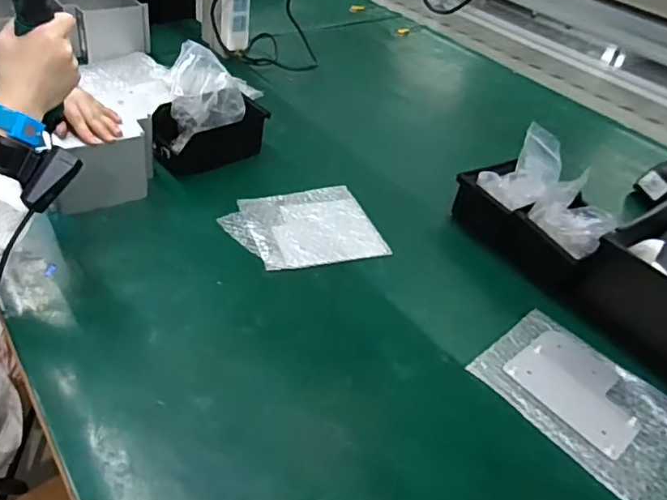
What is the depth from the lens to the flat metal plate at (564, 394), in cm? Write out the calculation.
Edges: (528, 344), (637, 433)
Real size across the line of sight: about 15.9 cm
Size in pixels = sqrt((637 - 528)^2 + (433 - 344)^2) = 141 px
Focal length: about 540 px
Distance = focal length * real size / size in pixels = 540 * 15.9 / 141 = 60.9 cm
